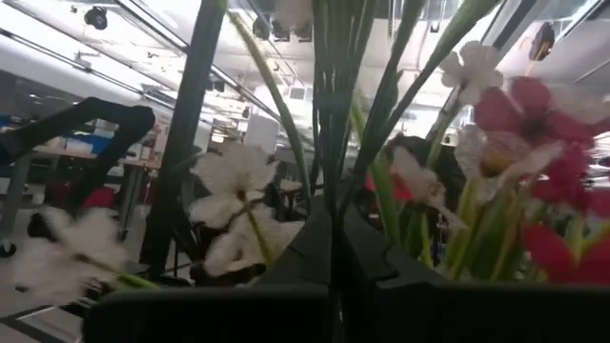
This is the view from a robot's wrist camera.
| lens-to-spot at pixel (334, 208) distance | 0.10 m. |
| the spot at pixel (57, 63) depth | 3.92 m. |
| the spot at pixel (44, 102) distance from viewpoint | 3.75 m. |
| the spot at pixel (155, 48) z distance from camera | 4.11 m. |
